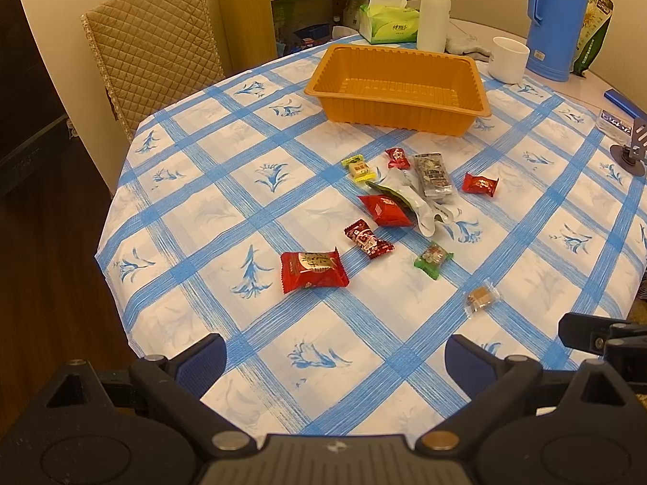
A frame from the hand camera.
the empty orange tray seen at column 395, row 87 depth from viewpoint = 62cm
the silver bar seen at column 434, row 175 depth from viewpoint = 44cm
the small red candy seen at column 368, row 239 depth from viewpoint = 39cm
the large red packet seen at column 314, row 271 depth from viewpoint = 35cm
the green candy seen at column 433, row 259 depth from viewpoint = 38cm
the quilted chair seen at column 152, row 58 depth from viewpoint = 98cm
